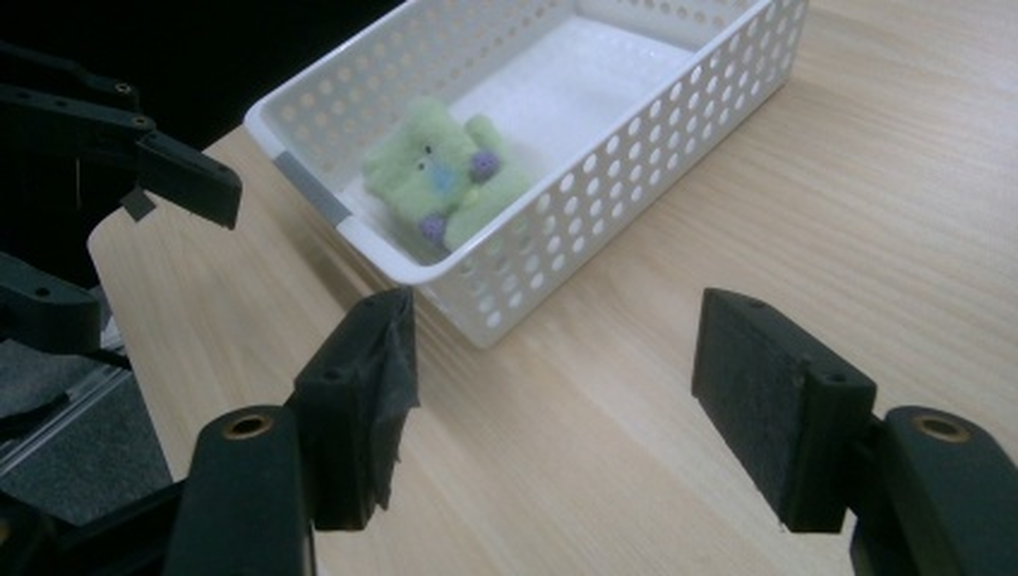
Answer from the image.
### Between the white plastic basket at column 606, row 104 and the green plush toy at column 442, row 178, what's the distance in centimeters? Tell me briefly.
It comes to 14.4cm.

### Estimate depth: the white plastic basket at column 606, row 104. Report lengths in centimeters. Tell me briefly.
I'd estimate 36.6cm.

